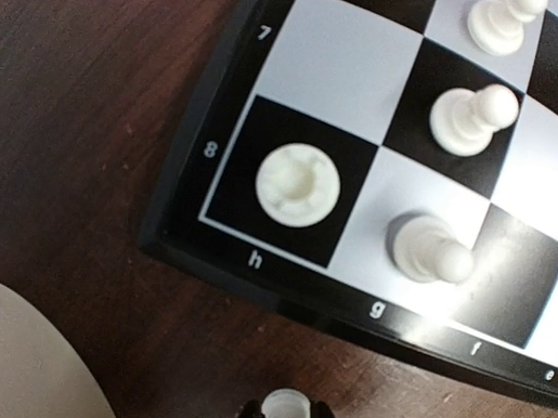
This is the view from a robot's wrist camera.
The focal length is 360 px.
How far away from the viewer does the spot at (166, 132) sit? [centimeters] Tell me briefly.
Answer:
Seen from the camera, the spot at (166, 132) lies at a depth of 10.1 cm.
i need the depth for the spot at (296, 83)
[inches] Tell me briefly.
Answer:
In camera coordinates, the spot at (296, 83) has a depth of 3.2 in.
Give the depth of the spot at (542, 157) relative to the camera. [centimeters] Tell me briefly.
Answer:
Along the camera's viewing axis, the spot at (542, 157) is 7.9 cm out.
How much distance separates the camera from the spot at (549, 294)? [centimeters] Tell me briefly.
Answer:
The spot at (549, 294) appears at a camera distance of 8.0 cm.
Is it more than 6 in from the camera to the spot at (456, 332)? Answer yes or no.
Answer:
no
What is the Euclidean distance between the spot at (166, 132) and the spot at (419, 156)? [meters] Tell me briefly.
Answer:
Straight-line distance, the spot at (166, 132) to the spot at (419, 156): 0.070 m.
